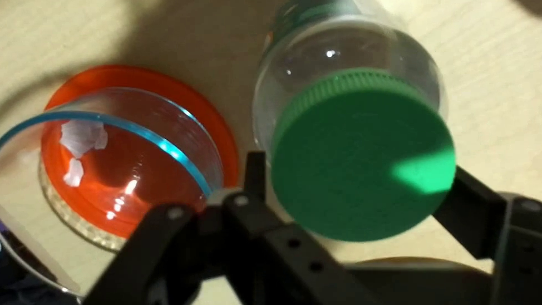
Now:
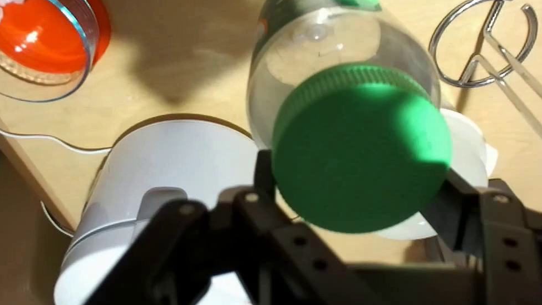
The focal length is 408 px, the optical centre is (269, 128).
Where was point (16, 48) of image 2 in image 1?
[109, 214]
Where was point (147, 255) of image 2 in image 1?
on the gripper
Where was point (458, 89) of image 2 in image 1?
out of view
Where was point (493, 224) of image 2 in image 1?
on the gripper
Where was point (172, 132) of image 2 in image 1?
out of view
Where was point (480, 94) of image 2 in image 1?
out of view
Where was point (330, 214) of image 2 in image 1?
moved
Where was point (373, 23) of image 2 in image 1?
moved
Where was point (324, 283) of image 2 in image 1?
on the gripper
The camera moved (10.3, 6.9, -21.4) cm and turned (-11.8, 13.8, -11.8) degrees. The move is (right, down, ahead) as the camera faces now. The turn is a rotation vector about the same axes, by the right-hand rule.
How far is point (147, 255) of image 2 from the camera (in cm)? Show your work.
In image 1: it moves with the camera, so can't triangulate
Depth by eye ≈ 9.6 cm
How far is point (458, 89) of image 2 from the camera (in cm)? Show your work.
In image 1: out of view, so can't triangulate
Depth by eye ≈ 58.7 cm
